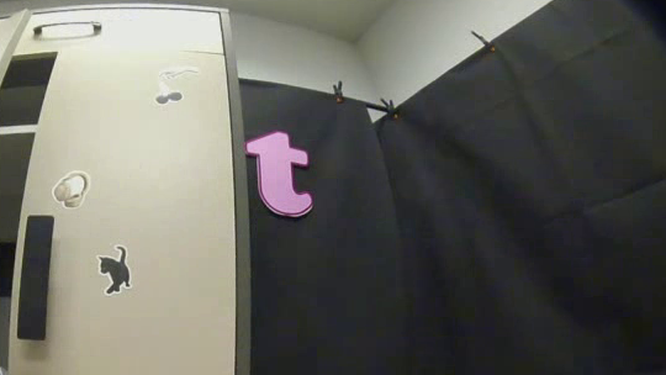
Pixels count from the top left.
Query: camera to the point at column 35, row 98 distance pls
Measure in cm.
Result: 57.7 centimetres
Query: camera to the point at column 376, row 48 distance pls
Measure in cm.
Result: 228.3 centimetres
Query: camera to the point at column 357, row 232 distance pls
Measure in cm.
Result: 112.0 centimetres
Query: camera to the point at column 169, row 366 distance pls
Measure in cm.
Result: 35.1 centimetres
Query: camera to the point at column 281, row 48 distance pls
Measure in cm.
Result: 208.0 centimetres
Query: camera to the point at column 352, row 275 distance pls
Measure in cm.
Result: 104.2 centimetres
